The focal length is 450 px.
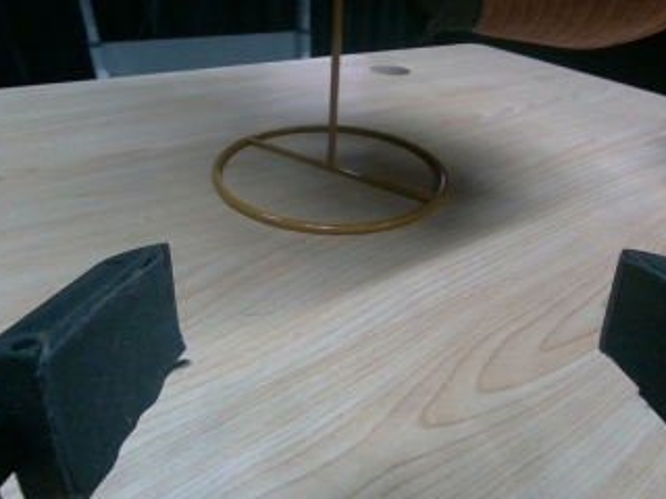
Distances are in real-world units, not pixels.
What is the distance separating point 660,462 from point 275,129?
13.00 inches

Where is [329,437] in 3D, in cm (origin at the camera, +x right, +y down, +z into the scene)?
(-0.1, 6.3, 15.1)

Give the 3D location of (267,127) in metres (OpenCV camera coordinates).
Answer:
(-0.055, -0.102, 0.382)

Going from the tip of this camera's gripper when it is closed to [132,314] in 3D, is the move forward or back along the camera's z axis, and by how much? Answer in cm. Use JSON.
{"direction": "back", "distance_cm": 3.6}

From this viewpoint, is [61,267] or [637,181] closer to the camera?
[61,267]

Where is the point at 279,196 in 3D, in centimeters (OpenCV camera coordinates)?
(-3.3, -3.3, 28.3)

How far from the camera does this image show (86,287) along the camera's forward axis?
0.074 m

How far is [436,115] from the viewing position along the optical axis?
1.402ft

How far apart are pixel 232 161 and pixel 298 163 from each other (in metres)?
0.047

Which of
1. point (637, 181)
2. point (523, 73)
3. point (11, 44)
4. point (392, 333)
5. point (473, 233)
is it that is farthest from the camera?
point (11, 44)

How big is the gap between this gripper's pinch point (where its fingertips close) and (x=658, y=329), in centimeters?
5.7

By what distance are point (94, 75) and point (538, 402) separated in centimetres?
172.4

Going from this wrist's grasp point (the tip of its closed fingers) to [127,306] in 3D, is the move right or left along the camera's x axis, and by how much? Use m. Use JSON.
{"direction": "left", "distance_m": 0.047}

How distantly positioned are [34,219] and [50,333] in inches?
9.16

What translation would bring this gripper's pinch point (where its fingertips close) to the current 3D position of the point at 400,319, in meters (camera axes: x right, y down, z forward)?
(0.017, 0.023, 0.085)

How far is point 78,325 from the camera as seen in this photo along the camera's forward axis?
6.5cm

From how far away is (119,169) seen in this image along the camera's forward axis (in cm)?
30.9

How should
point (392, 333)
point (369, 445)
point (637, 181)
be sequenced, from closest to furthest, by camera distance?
1. point (369, 445)
2. point (392, 333)
3. point (637, 181)

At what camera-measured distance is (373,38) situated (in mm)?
2462

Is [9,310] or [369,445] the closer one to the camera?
[369,445]

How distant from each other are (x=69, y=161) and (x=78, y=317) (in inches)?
11.68

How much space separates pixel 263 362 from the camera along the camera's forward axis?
0.176 metres

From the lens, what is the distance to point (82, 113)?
39.2cm

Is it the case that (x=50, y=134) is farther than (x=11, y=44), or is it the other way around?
(x=11, y=44)

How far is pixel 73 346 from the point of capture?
6.4cm

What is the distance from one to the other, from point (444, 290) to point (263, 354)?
0.299ft

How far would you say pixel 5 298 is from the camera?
7.96 inches
